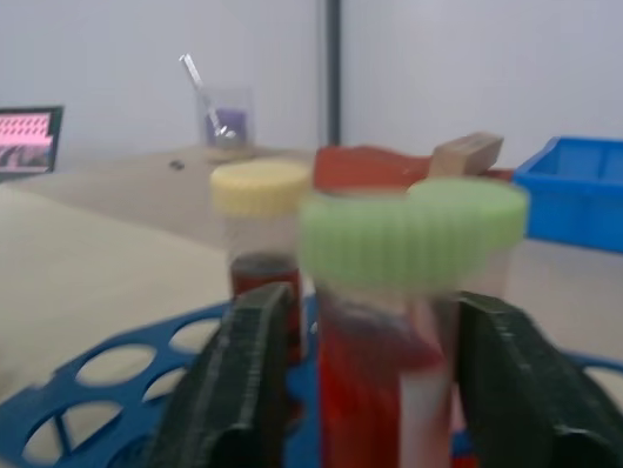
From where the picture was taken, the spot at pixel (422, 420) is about 0.078m away.
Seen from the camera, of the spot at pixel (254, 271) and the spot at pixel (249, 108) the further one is the spot at pixel (249, 108).
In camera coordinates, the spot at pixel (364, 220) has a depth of 0.071m.
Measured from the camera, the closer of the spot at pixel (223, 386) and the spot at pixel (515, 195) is the spot at pixel (223, 386).
